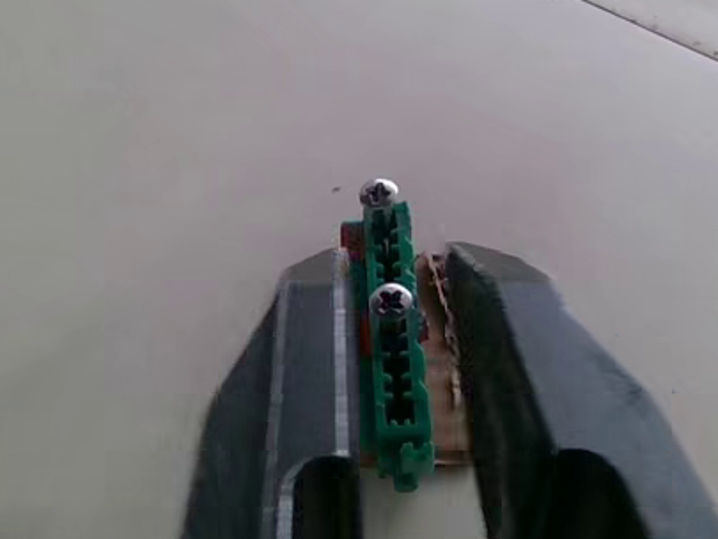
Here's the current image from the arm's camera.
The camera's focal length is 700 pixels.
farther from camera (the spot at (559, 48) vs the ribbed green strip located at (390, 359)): spot at (559, 48)
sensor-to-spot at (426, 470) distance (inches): 4
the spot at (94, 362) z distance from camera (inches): 5
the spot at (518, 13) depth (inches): 8
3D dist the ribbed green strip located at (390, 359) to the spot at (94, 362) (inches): 2
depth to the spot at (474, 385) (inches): 3
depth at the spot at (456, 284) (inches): 4
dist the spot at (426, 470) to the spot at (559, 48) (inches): 5
